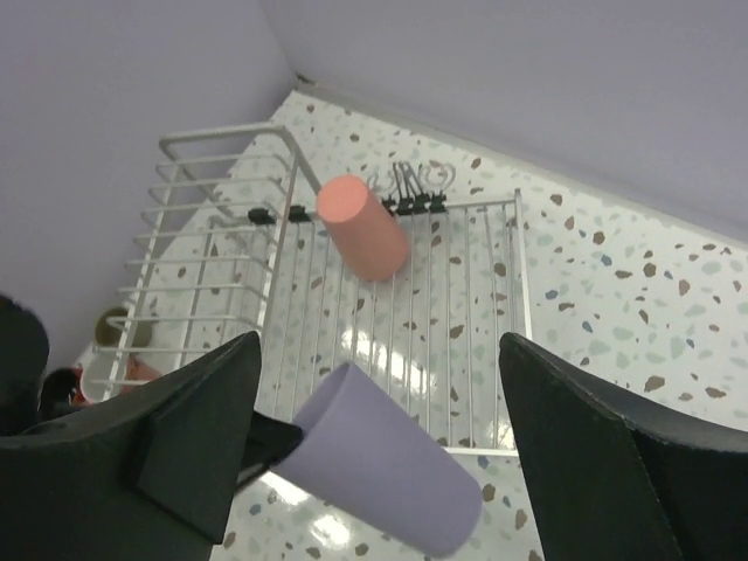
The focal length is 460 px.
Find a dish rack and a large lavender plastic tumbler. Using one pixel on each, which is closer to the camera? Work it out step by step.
Dish rack: at (433, 362), depth ≈ 57.7 cm
Large lavender plastic tumbler: at (365, 458), depth ≈ 27.4 cm
Comparison: 27.4 < 57.7
Answer: large lavender plastic tumbler
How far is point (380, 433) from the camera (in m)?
0.280
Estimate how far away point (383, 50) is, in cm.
65.8
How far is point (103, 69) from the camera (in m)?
0.595
